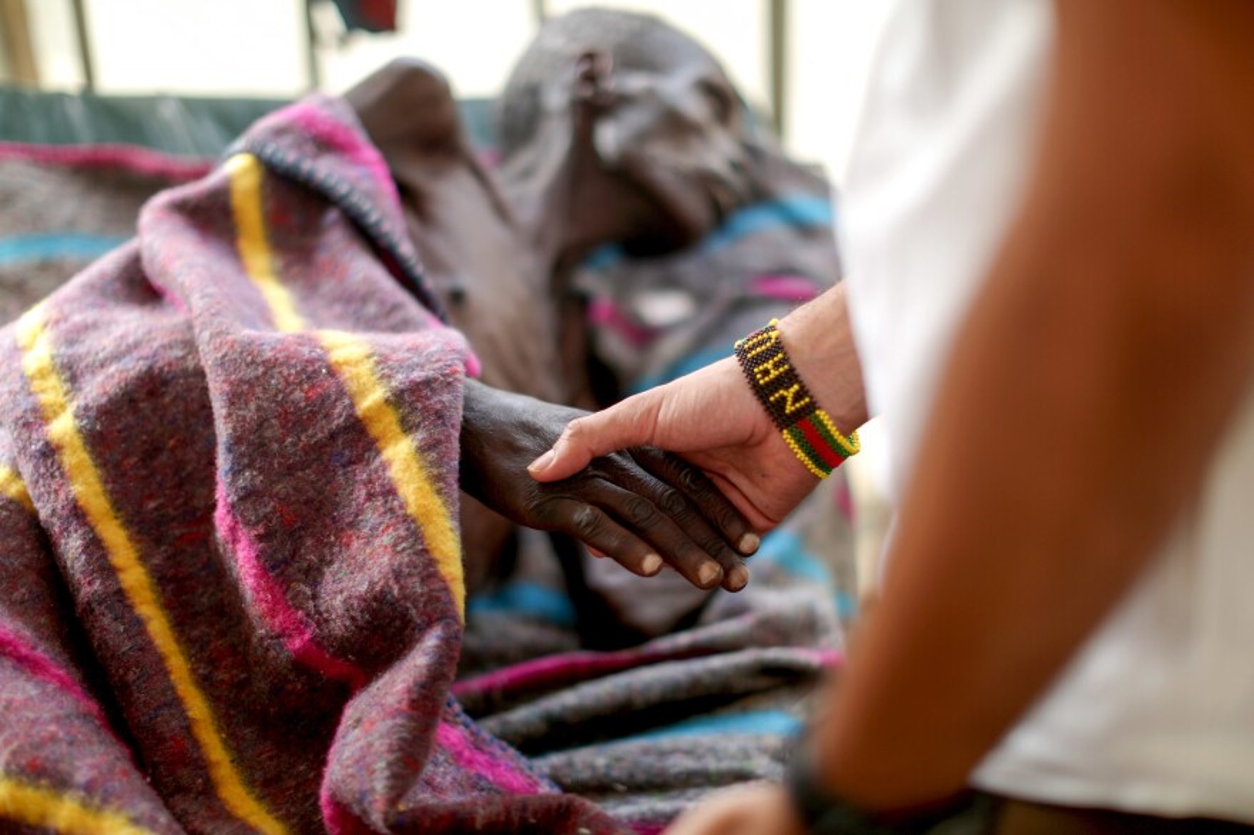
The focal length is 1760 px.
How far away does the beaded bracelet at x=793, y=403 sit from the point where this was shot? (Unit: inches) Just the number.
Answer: 28.5
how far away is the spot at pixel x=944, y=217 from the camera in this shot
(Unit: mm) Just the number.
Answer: 552
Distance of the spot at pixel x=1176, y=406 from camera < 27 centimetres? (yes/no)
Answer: no
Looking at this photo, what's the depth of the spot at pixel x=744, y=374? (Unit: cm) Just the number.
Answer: 73.2
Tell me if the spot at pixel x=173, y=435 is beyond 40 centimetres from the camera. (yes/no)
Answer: yes
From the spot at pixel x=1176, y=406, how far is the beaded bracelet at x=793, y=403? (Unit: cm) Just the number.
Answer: 24.7
